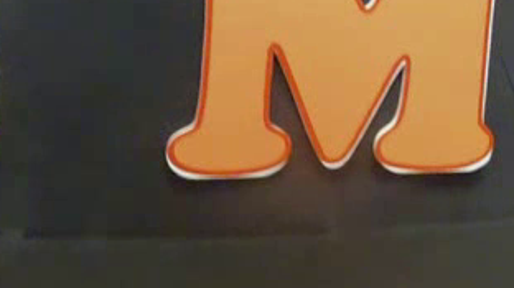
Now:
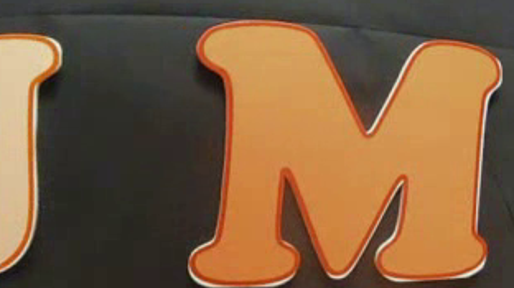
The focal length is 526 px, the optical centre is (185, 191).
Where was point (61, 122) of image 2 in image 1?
[17, 3]
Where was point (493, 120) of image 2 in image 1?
[502, 4]
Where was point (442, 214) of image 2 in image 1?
[447, 100]
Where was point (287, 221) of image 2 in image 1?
[276, 102]
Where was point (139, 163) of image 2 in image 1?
[107, 44]
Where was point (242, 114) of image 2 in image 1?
out of view
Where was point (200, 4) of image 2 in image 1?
out of view
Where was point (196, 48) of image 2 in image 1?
out of view
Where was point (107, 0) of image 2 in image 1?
out of view
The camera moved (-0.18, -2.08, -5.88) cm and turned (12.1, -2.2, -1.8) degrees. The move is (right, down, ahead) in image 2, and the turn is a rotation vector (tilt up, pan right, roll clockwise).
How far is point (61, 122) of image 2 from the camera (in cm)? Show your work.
Same point in image 1: (17, 3)
Lens distortion: too large to triangulate
Estimated depth ~ 52.6 cm
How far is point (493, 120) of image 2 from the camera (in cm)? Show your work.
Same point in image 1: (502, 4)
Lens distortion: too large to triangulate
Estimated depth ~ 55.6 cm
